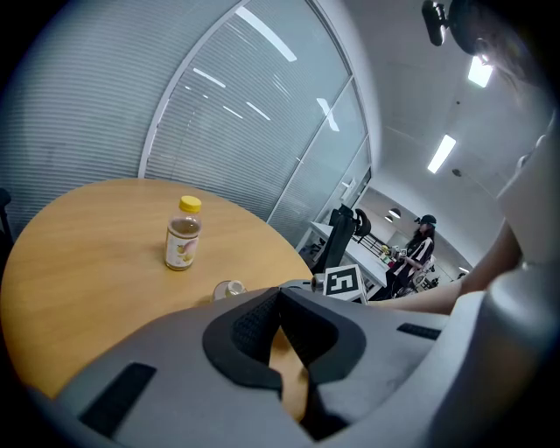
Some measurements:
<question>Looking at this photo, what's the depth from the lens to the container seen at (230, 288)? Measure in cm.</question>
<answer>20.2 centimeters</answer>
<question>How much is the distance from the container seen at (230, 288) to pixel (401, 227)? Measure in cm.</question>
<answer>502.7 centimeters</answer>
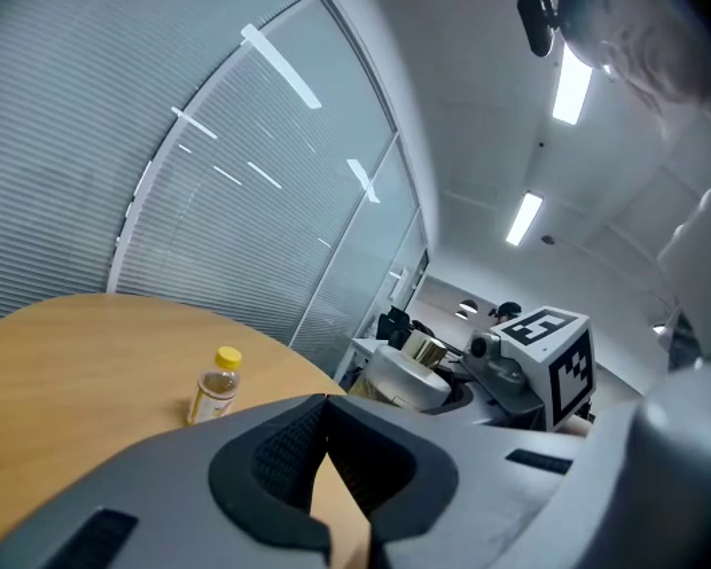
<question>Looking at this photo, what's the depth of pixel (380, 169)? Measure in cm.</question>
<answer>148.7 centimeters</answer>
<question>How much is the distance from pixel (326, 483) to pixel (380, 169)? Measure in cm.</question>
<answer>177.6 centimeters</answer>
